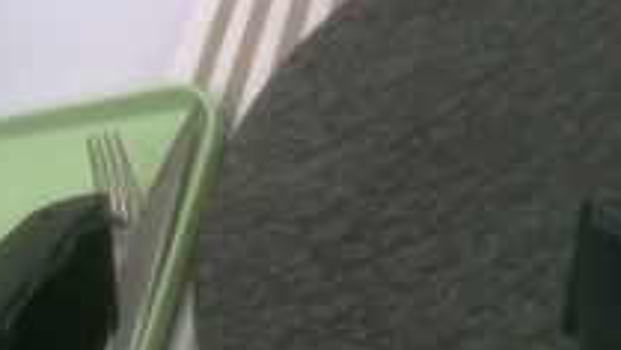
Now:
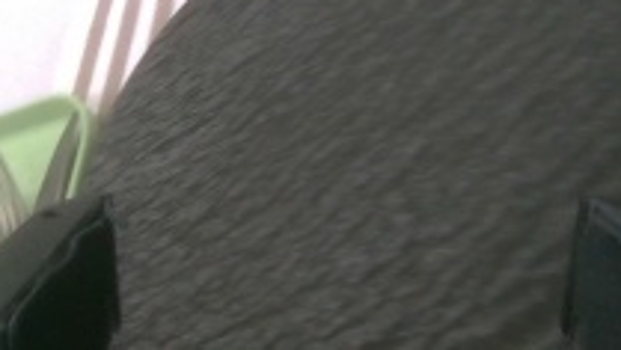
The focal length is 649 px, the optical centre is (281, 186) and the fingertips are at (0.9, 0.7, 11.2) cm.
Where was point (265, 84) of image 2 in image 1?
[422, 106]
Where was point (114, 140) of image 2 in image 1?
[249, 143]
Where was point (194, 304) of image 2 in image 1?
[335, 329]
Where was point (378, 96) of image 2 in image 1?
[558, 137]
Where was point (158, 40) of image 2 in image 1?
[305, 43]
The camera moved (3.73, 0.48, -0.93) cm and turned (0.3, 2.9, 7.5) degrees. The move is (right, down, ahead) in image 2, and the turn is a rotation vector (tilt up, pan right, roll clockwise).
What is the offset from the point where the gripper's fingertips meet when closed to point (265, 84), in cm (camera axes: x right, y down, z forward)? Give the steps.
Match in image 1: (422, 106)
Lens distortion: small
Without the rotation = (422, 106) rotated by (-0.3, -2.9, -7.5) degrees = (377, 95)
Parallax in x = 377 - 265 = 112 px
Pixels from centre = 377 - 281 = 96 px
Depth = (focal length * move right - pixels from centre * move ahead) / parallax = (649 * 3.73 - 96 * (-0.93)) / 112 = (2420.77 - (-89.28)) / 112 = 2510.05 / 112 = 22.4 cm
Right of the camera = (x - centre x) * depth / focal length = (265 - 281) * 22.4 / 649 = -0.6 cm
Down from the camera = (y - centre y) * depth / focal length = (84 - 186) * 22.4 / 649 = -3.5 cm
From the fingertips = (right, down, depth) - fingertips = (-0.6, -3.5, 22.4) - (0.9, 0.7, 11.2) = (-1.5, -4.2, 11.2) cm
Between the fingers? no
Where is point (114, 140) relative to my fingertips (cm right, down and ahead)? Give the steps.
Match in image 1: (249, 143)
Lens distortion: small
Without the rotation = (249, 143) rotated by (-0.3, -2.9, -7.5) degrees = (211, 153)
Parallax in x = 211 - 114 = 97 px
Pixels from centre = 211 - 281 = -70 px
Depth = (focal length * move right - pixels from centre * move ahead) / parallax = (649 * 3.73 - (-70) * (-0.93)) / 97 = (2420.77 - 65.1) / 97 = 2355.67 / 97 = 24.3 cm
Right of the camera = (x - centre x) * depth / focal length = (114 - 281) * 24.3 / 649 = -6.3 cm
Down from the camera = (y - centre y) * depth / focal length = (140 - 186) * 24.3 / 649 = -1.7 cm
From the fingertips = (right, down, depth) - fingertips = (-6.3, -1.7, 24.3) - (0.9, 0.7, 11.2) = (-7.2, -2.4, 13.1) cm
Between the fingers? no
